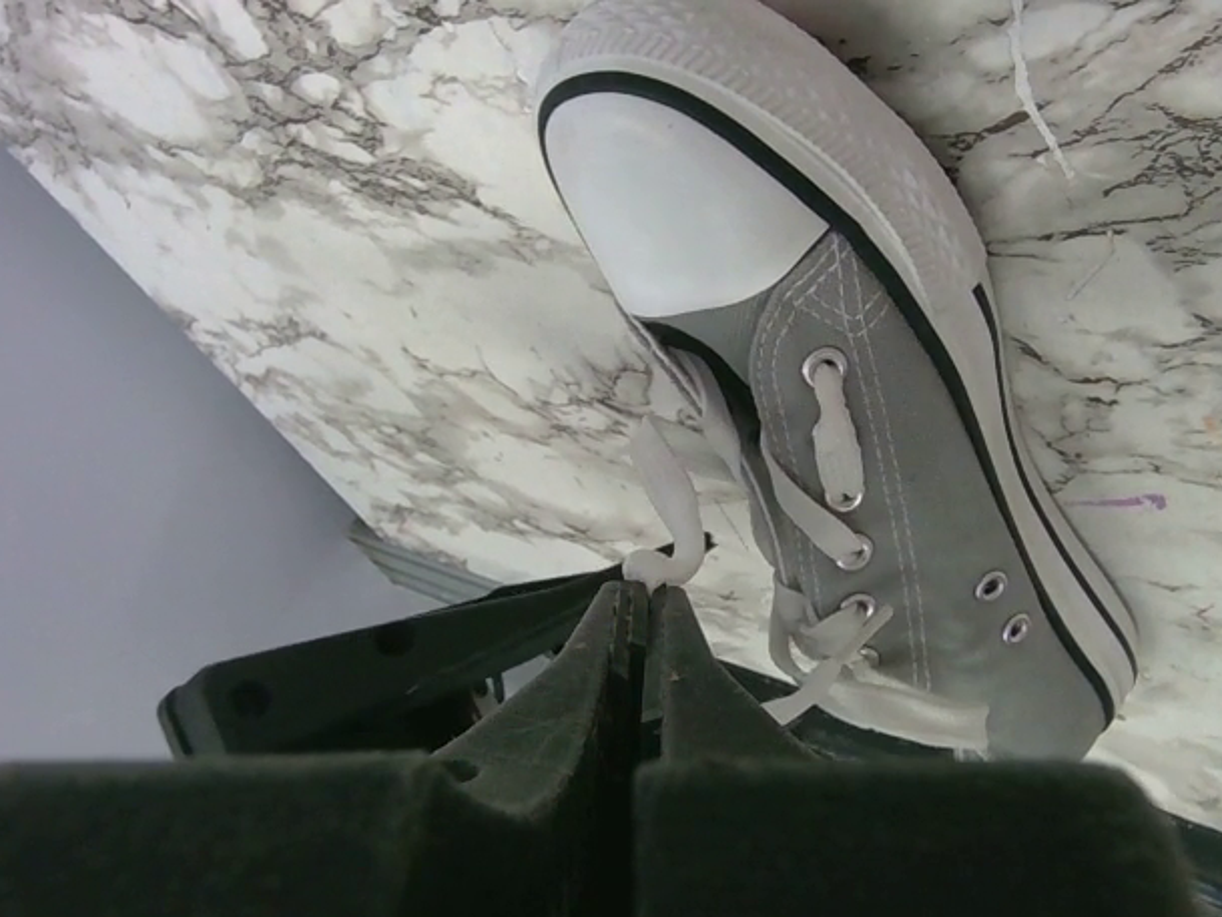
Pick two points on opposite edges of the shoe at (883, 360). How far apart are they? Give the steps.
Physical span ≈ 6.9 cm
Endpoints: (705, 434), (994, 315)
Span in the image = √((994 - 705)² + (434 - 315)²) = 313 px
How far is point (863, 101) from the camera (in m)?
0.160
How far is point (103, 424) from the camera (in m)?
0.568
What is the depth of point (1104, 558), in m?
0.251
